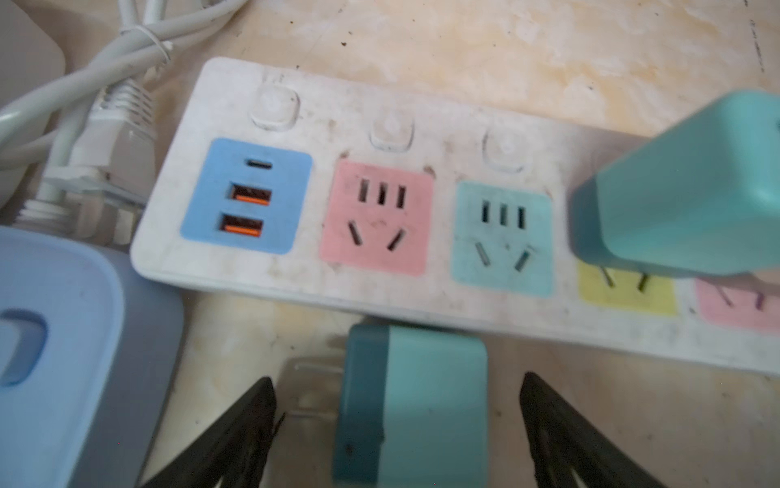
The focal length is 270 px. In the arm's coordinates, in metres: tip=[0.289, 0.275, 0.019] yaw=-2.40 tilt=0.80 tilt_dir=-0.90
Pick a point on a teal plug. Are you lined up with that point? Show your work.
Teal plug: at (412, 405)
Spot straight below the gripper: (392, 393)
Gap right in the picture ~ 0.005 m
Gap up in the picture ~ 0.000 m
Picture right, in the arm's axes = (cos(yaw), sin(yaw)) = (cos(-2.40), sin(-2.40)) = (-0.737, -0.675)
Picture up, in the arm's axes = (-sin(yaw), cos(yaw)) = (0.675, -0.737)
Move = gap right * picture right + gap up * picture up = 0.005 * (-0.737, -0.675) + 0.000 * (0.675, -0.737) = (-0.004, -0.003) m
Target = tip + move = (0.289, 0.275) + (-0.004, -0.003) = (0.285, 0.272) m
Length of the move = sqrt((-0.004)**2 + (-0.003)**2) = 0.005 m
Lined up (within 0.02 m)? 0.005 < 0.02, so yes
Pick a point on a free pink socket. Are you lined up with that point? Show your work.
Free pink socket: at (377, 217)
Spot straight below the gripper: (392, 393)
Gap right in the picture ~ -0.007 m
Gap up in the picture ~ 0.052 m
Picture right, in the arm's axes = (cos(yaw), sin(yaw)) = (cos(-2.40), sin(-2.40)) = (-0.737, -0.675)
Picture up, in the arm's axes = (-sin(yaw), cos(yaw)) = (0.675, -0.737)
Move = gap right * picture right + gap up * picture up = -0.007 * (-0.737, -0.675) + 0.052 * (0.675, -0.737) = (0.040, -0.034) m
Target = tip + move = (0.289, 0.275) + (0.040, -0.034) = (0.329, 0.241) m
Length of the move = sqrt(0.040**2 + (-0.034)**2) = 0.052 m
Lined up (within 0.02 m)? 0.052 >= 0.02, so no
